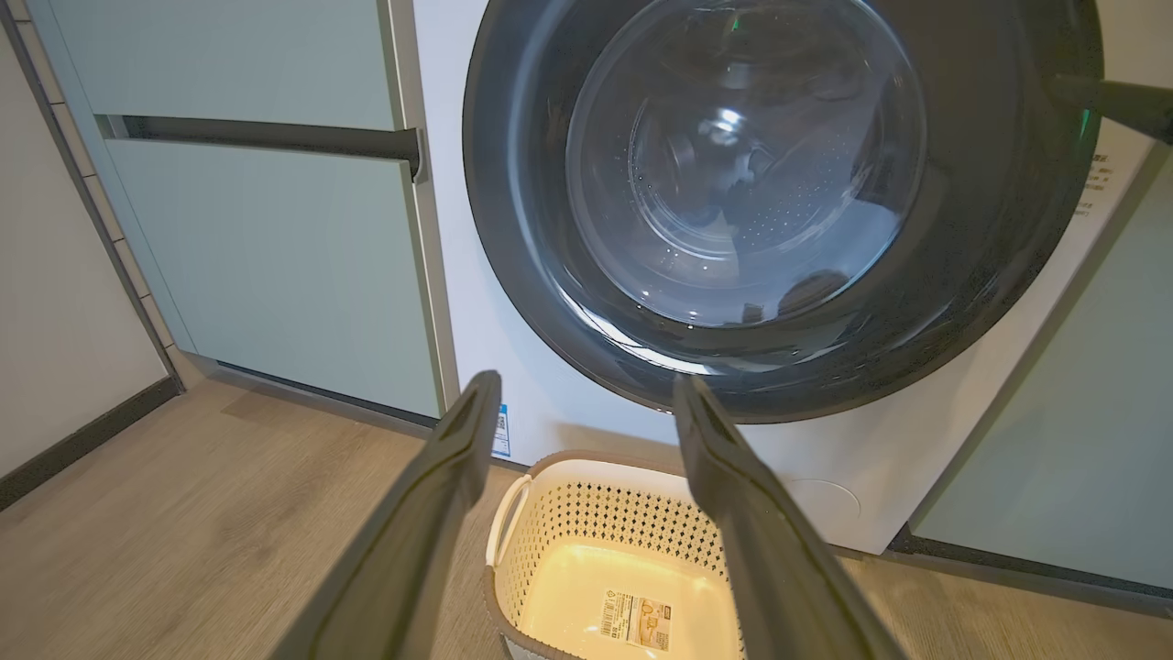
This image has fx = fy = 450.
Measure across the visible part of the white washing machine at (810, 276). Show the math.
Physical span ≈ 59.7 cm
Endpoints: (445, 276), (1070, 276)
Apparent span = 1070 - 445 = 625 px
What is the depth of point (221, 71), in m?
0.492
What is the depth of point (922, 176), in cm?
32.9
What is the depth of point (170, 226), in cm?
66.9
